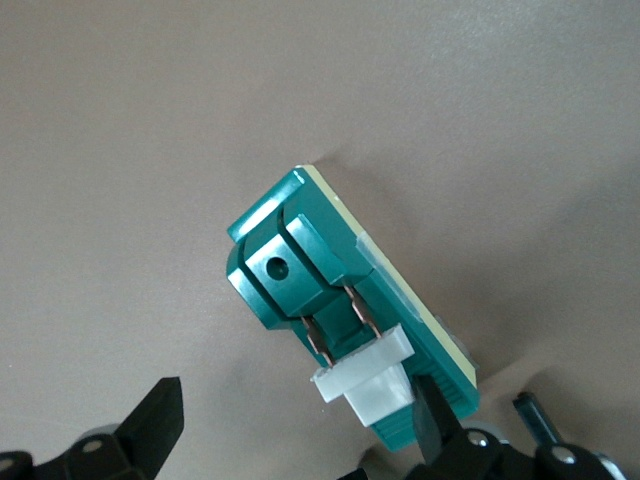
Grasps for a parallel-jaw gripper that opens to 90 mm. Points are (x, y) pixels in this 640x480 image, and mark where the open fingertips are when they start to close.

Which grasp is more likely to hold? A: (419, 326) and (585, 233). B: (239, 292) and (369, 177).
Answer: B

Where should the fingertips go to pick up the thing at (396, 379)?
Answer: [[298, 344], [414, 262]]

